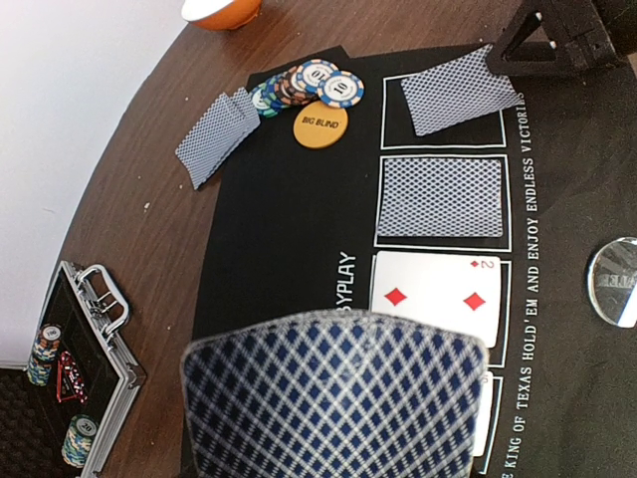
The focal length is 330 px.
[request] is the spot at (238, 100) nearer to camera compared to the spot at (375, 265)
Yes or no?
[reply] no
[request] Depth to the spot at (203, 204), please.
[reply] 0.305 m
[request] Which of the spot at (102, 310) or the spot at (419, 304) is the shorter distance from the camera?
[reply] the spot at (419, 304)
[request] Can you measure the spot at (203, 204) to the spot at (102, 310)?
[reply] 0.175 m
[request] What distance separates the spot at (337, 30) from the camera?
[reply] 0.297 m
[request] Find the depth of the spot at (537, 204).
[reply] 0.198 m
